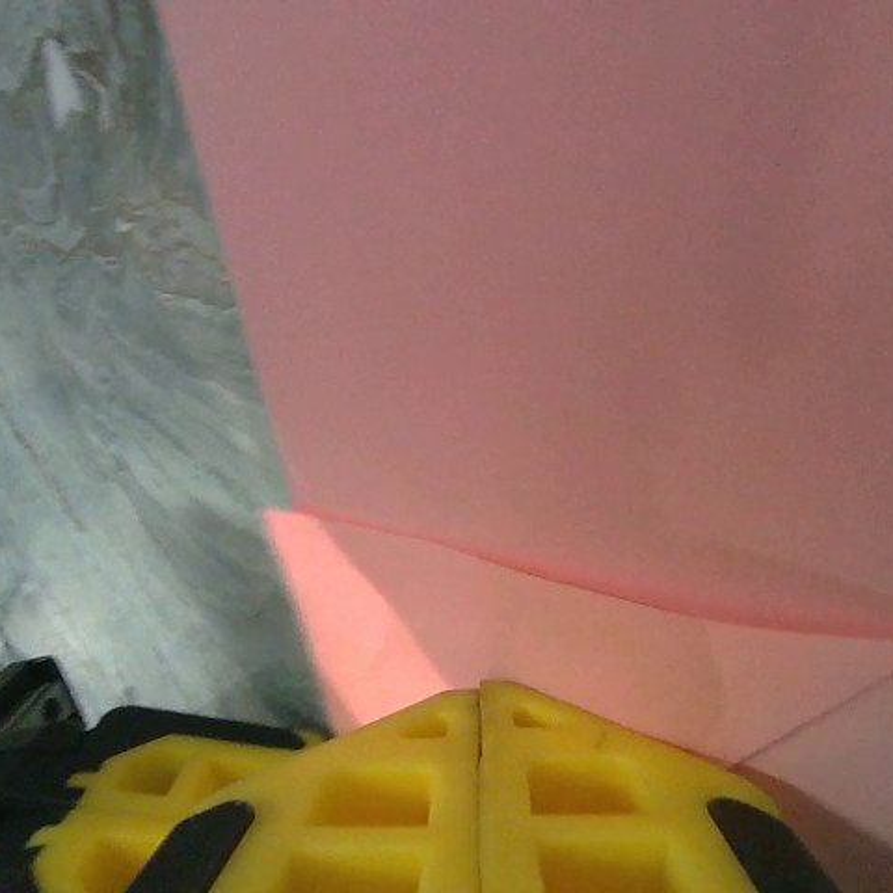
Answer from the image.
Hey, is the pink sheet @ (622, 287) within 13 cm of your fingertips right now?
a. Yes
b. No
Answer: a
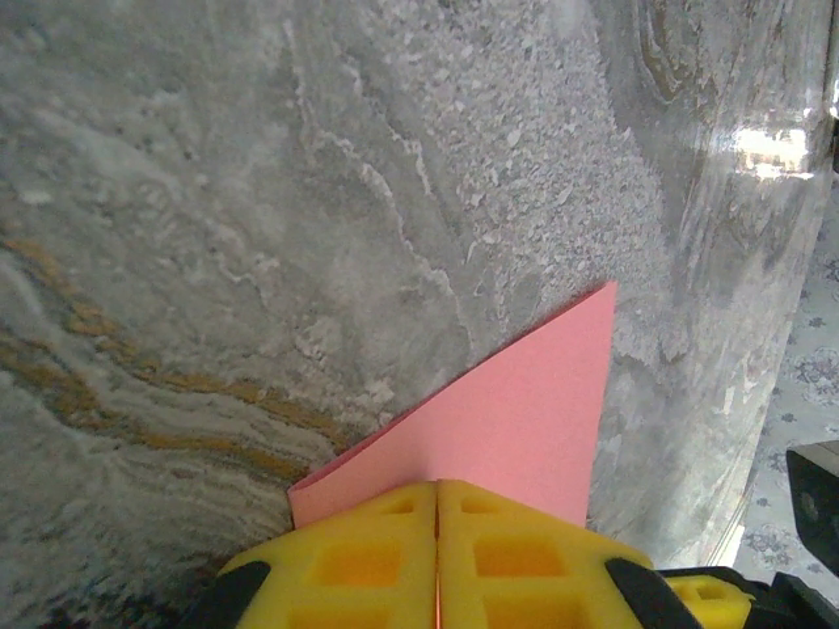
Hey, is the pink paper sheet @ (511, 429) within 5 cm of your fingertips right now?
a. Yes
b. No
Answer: a
